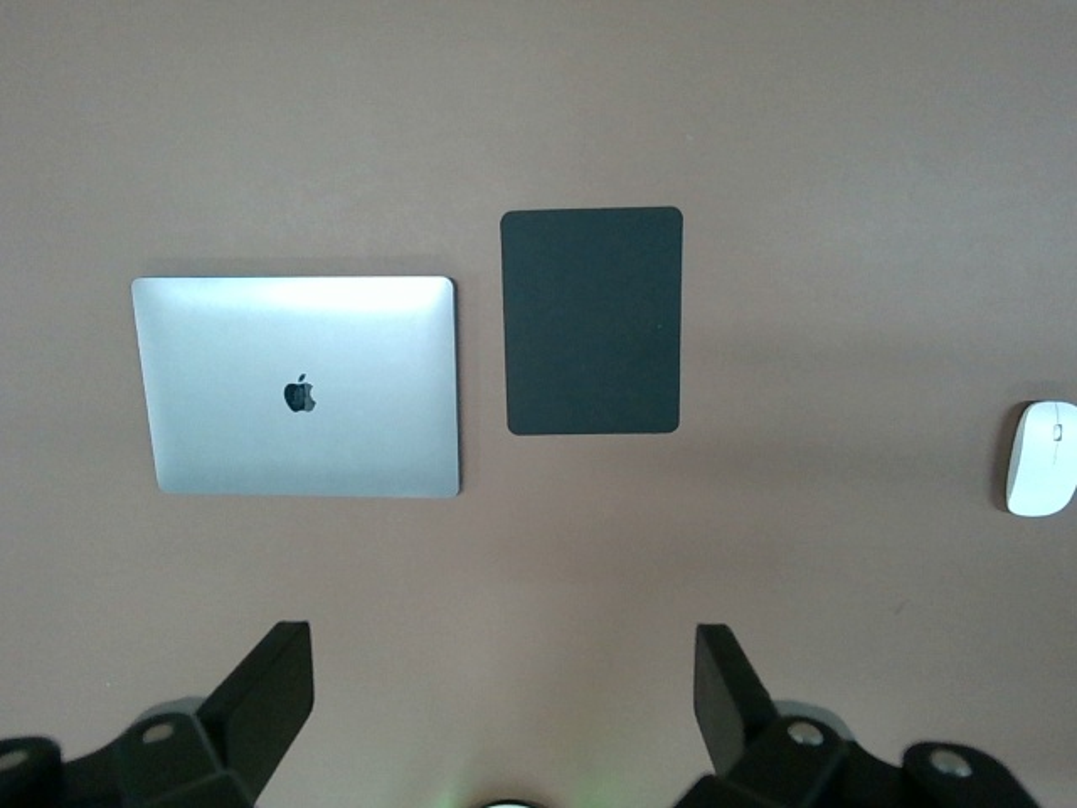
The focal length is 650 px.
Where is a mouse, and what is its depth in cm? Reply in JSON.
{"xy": [1042, 455], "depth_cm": 59.7}
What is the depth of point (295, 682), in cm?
14.3
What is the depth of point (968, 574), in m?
0.649
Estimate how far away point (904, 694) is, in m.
0.678
